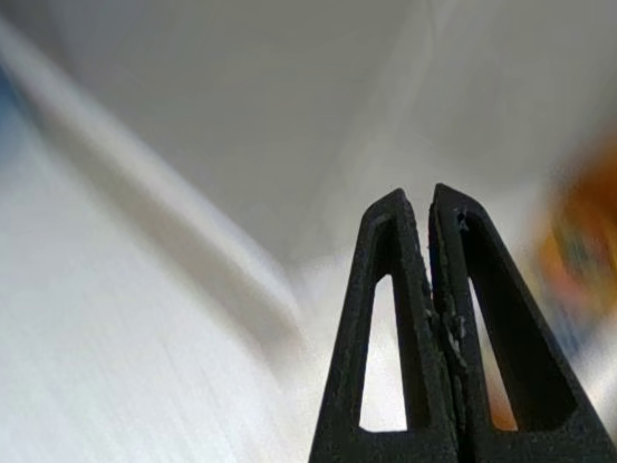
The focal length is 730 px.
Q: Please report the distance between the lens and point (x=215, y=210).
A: ~48.6 cm
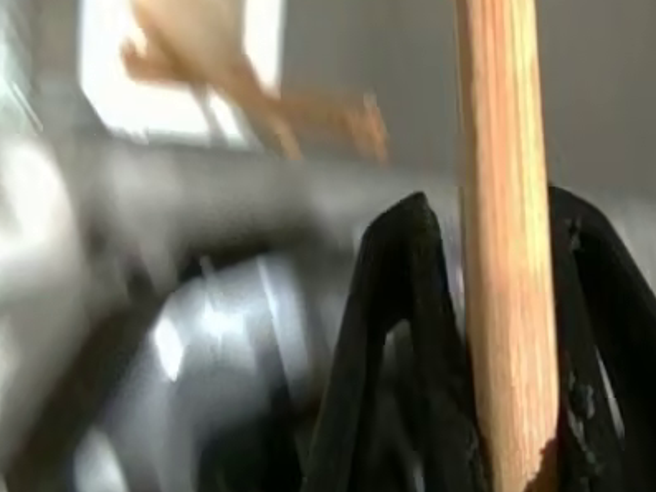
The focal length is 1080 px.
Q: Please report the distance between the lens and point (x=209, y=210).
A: ~111.6 cm
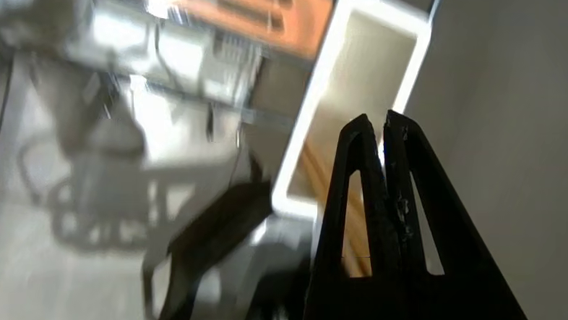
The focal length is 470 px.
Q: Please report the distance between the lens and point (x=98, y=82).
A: ~86.0 cm
